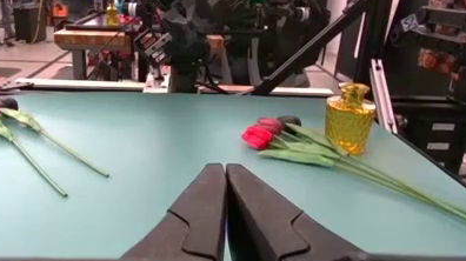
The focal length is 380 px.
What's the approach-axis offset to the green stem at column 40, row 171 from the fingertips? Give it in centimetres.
34.1 cm or so.
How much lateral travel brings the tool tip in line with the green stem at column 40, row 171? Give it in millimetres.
That's 209 mm left.
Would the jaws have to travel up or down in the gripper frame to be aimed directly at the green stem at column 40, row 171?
Move down.
